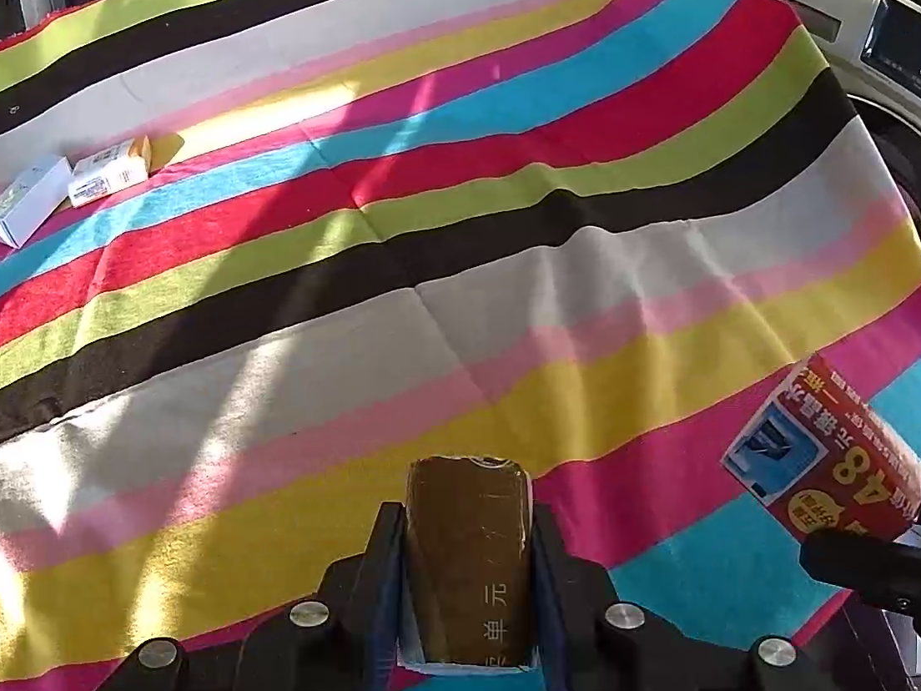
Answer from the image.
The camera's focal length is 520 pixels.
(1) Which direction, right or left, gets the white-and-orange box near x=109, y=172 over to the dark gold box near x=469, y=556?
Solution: right
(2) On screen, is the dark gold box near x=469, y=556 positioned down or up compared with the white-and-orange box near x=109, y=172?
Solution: down
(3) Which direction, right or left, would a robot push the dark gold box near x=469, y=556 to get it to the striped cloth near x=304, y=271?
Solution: left
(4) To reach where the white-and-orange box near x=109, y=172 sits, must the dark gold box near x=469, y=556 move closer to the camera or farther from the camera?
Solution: farther
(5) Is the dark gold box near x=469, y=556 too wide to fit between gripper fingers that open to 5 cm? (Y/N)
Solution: N
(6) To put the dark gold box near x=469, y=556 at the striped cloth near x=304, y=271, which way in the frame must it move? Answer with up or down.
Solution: up
